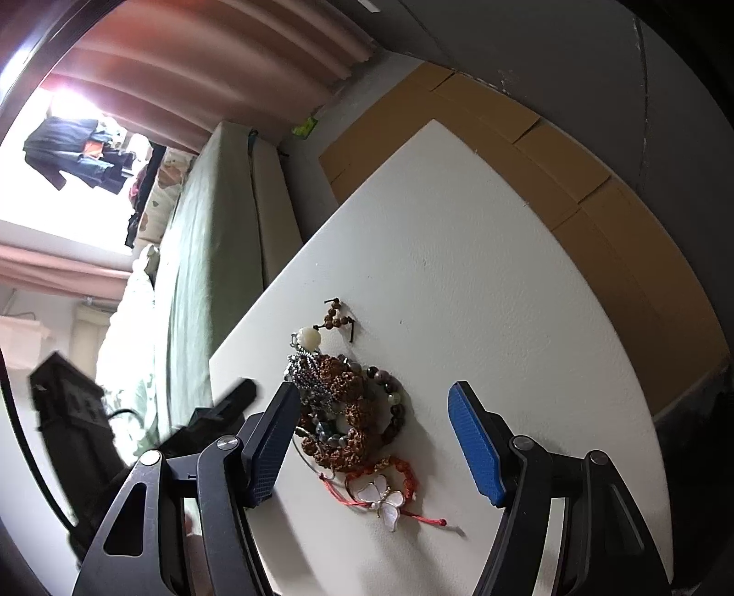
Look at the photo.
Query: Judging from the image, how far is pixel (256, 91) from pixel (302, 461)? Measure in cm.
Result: Approximately 151.4 centimetres
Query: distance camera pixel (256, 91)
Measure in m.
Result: Approximately 0.972 metres
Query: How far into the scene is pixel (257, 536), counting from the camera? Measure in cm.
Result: Approximately 25.1 centimetres
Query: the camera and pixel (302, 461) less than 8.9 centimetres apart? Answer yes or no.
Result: No
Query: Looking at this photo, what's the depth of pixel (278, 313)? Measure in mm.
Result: Approximately 277 millimetres
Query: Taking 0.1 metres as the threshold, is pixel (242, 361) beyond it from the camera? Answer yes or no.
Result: Yes
